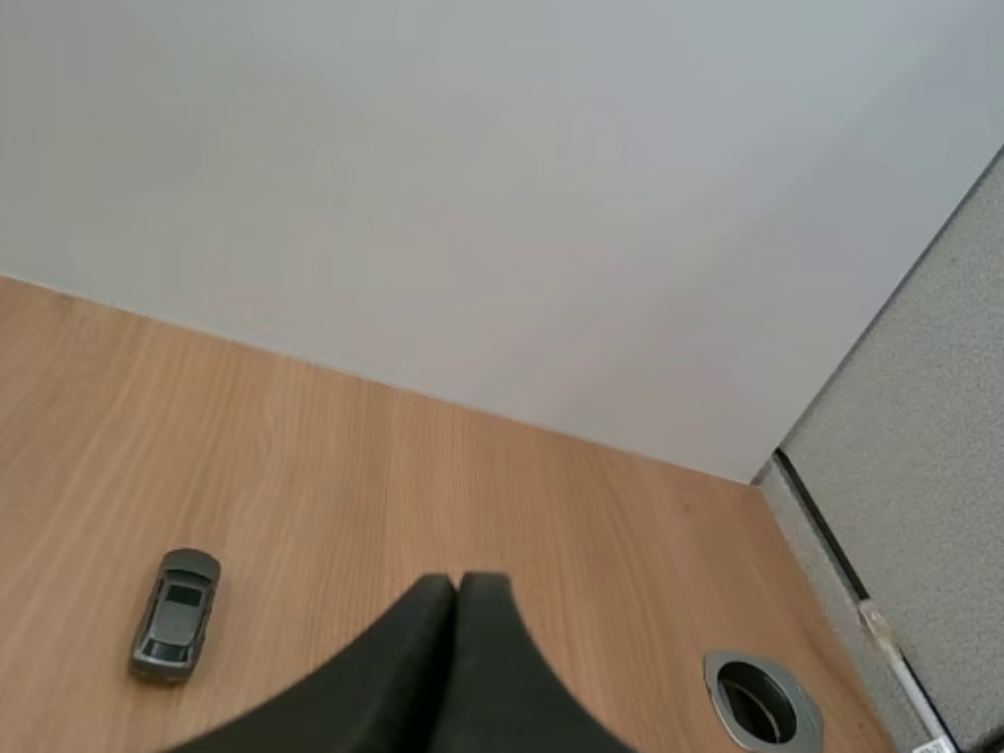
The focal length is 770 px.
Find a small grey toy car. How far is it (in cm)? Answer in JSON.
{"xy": [163, 653], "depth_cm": 30.9}
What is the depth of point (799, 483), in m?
0.634
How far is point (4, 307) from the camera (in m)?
0.448
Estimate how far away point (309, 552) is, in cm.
40.6
